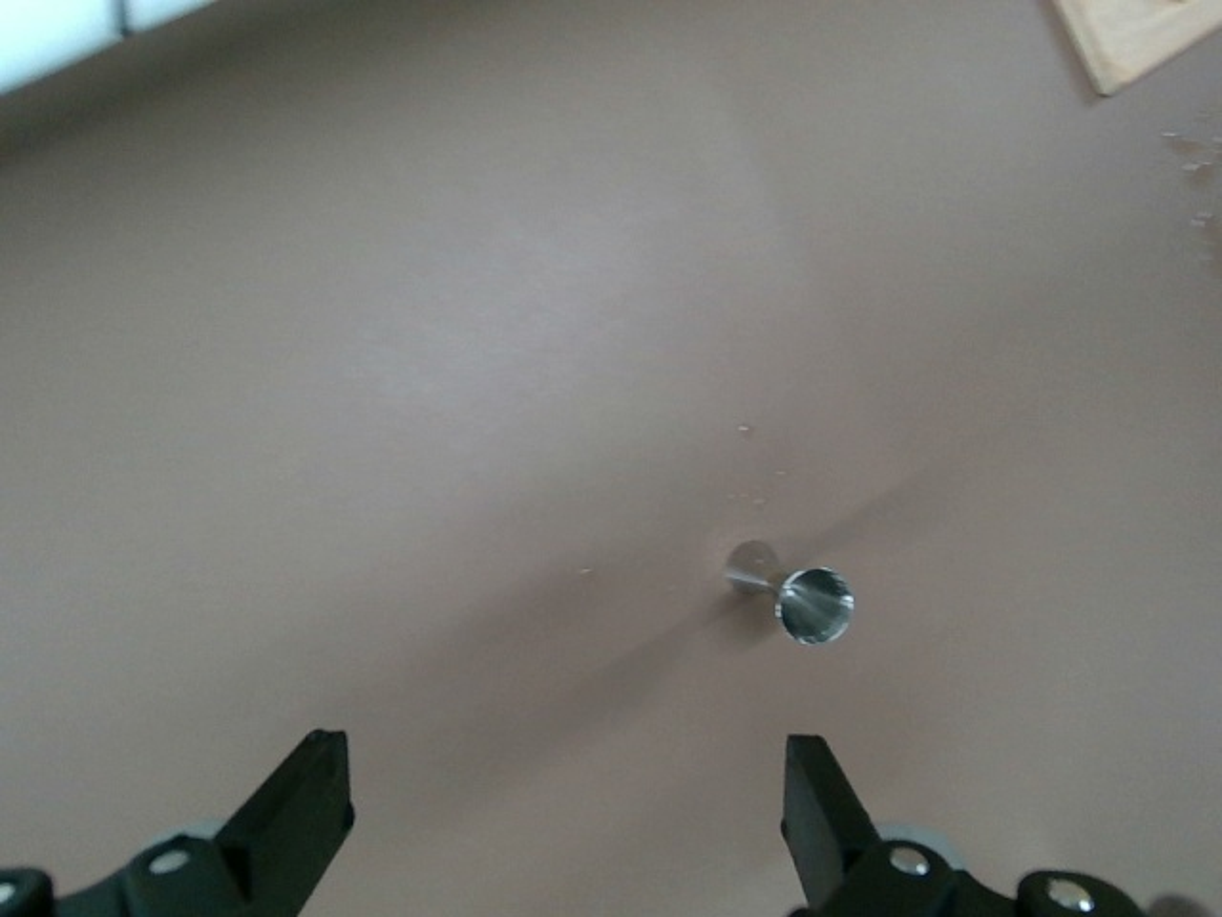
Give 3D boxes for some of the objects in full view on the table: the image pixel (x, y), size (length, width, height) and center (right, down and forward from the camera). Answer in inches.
- silver metal knob: [814, 606], [1.9, 1.8, 3.9], [4.7, 3.5, 19.9] in

